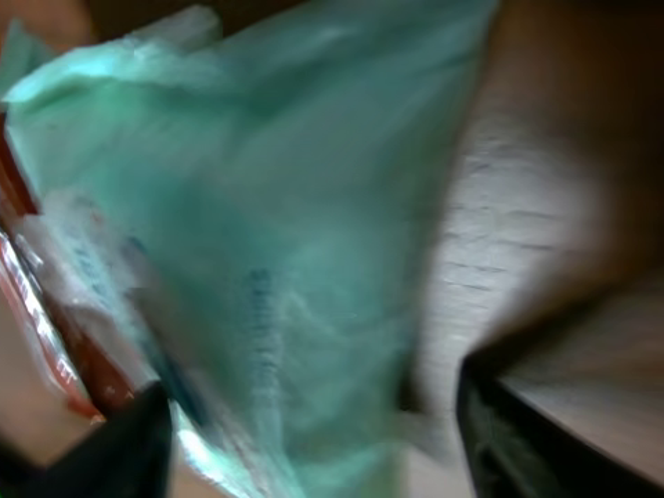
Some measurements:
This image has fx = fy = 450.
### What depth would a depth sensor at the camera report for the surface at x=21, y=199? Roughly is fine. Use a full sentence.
From the look of it, the surface at x=21, y=199 is 13cm from the camera.

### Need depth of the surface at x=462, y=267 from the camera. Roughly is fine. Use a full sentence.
The distance between the lens and the surface at x=462, y=267 is 8cm.

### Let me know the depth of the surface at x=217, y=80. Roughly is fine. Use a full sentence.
The photo places the surface at x=217, y=80 at a depth of 8cm.

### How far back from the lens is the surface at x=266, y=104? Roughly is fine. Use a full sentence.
Along the camera's viewing axis, the surface at x=266, y=104 is 8cm out.

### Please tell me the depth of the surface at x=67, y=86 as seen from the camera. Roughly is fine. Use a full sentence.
The distance between the lens and the surface at x=67, y=86 is 9cm.

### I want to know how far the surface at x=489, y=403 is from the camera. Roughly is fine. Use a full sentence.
From where the picture was taken, the surface at x=489, y=403 is about 8cm away.

